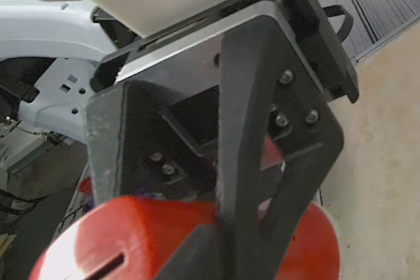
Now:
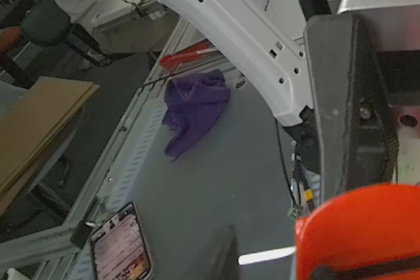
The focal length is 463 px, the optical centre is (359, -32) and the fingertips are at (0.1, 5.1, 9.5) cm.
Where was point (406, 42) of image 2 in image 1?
[185, 90]
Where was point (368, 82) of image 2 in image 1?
[149, 138]
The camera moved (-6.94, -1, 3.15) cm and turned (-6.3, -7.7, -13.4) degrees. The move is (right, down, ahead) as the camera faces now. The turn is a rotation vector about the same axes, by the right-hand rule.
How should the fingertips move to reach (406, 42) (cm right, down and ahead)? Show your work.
Match in image 1: (185, 90)
Lens distortion: small
With the camera's turn undone = (185, 90) rotated by (6.3, 7.7, 13.4) degrees = (239, 0)
Disparity in x = 239 − 406 = -167 px
Pixels from centre = 239 − 359 = -120 px
Depth = (focal length × move right − pixels from centre × move ahead) ÷ disparity = (463 × (-6.94) − (-120) × 3.15) ÷ (-167) = (-3213.22 − (-378)) ÷ (-167) = -2835.22 ÷ (-167) = 17.0 cm
Right of the camera ≈ 1.7 cm
Down from the camera ≈ 2.5 cm
Offset = (right, down, depth) − fingertips = (1.7, 2.5, 17.0) − (0.1, 5.1, 9.5) = (1.6, -2.6, 7.5) cm
Would the fingertips close on that exact spot? no
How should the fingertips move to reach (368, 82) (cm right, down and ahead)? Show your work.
Match in image 1: (149, 138)
Lens distortion: small
With the camera's turn undone = (149, 138) rotated by (6.3, 7.7, 13.4) degrees = (199, 34)
Disparity in x = 199 − 368 = -169 px
Pixels from centre = 199 − 359 = -160 px
Depth = (focal length × move right − pixels from centre × move ahead) ÷ disparity = (463 × (-6.94) − (-160) × 3.15) ÷ (-169) = (-3213.22 − (-504)) ÷ (-169) = -2709.22 ÷ (-169) = 16.0 cm
Right of the camera ≈ 0.3 cm
Down from the camera ≈ 3.7 cm
Offset = (right, down, depth) − fingertips = (0.3, 3.7, 16.0) − (0.1, 5.1, 9.5) = (0.2, -1.4, 6.5) cm
Would the fingertips close on that exact spot? no
